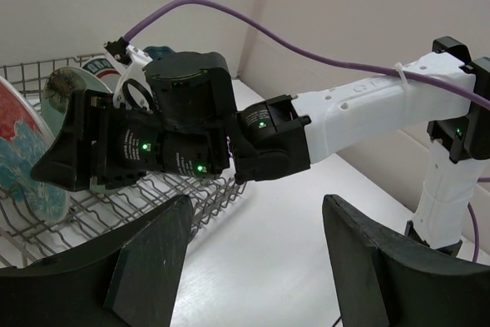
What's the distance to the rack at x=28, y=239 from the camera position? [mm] 429
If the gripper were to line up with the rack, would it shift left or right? left
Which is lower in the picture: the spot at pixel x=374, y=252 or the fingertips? the spot at pixel x=374, y=252
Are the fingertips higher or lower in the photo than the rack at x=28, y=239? higher
